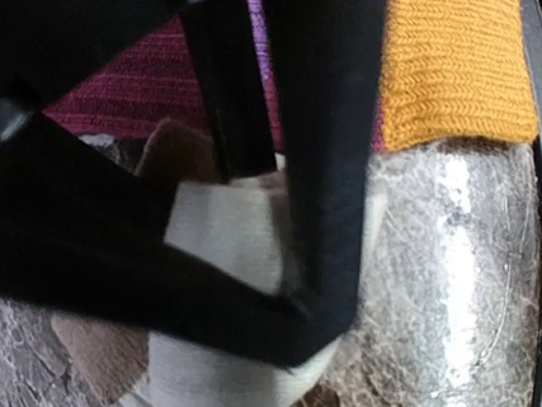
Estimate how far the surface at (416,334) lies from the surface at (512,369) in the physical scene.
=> 2.8 centimeters
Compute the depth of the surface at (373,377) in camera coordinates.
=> 9.9 centimeters
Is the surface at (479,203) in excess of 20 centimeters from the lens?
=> no
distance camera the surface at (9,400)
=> 11.4 centimeters
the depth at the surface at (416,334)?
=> 9.8 centimeters
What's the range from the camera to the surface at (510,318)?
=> 9.5 centimeters
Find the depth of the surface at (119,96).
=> 10.8 centimeters
